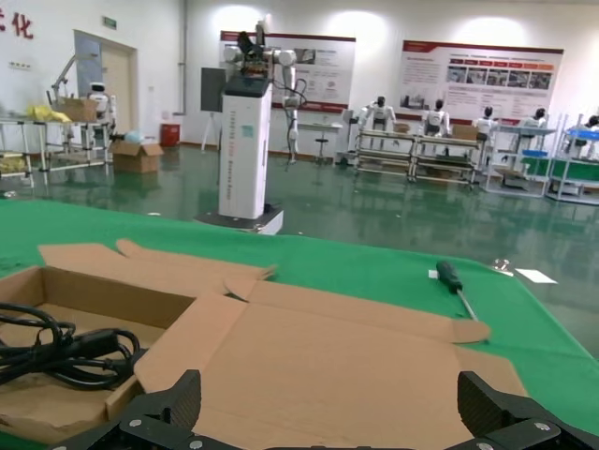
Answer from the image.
depth check: the spot at x=413, y=37 vs the spot at x=7, y=119, which is farther
Reply in plain English.
Of the spot at x=413, y=37 and the spot at x=7, y=119, the more remote from the camera is the spot at x=413, y=37.
please estimate depth for the spot at x=383, y=94
I need it in m. Reply in plain English.
The distance from the camera to the spot at x=383, y=94 is 6.27 metres.
Which one is farther, camera-wise: the spot at x=112, y=202 or the spot at x=339, y=73? Reply in plain English.
Comparing how far the spot at x=112, y=202 and the spot at x=339, y=73 are from the camera, the farther is the spot at x=339, y=73.
From this vantage point, how far off is the spot at x=556, y=358 (m)? Reply in plain English.
The depth at the spot at x=556, y=358 is 0.49 metres.
I want to know how far the spot at x=530, y=35 is from the camera. I need it in m. Reply in plain English.
The spot at x=530, y=35 is at a depth of 5.64 metres.
